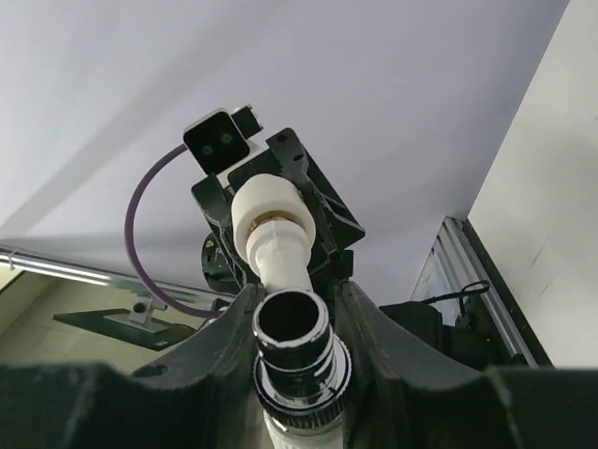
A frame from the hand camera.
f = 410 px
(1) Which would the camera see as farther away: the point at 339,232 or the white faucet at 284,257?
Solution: point at 339,232
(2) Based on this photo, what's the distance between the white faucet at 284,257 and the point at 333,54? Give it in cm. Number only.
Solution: 57.8
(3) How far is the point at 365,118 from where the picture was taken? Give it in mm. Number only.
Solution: 681
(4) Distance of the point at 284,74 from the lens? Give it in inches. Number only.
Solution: 25.8
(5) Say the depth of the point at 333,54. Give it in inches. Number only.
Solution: 25.1
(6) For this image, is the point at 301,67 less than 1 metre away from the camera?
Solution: Yep.
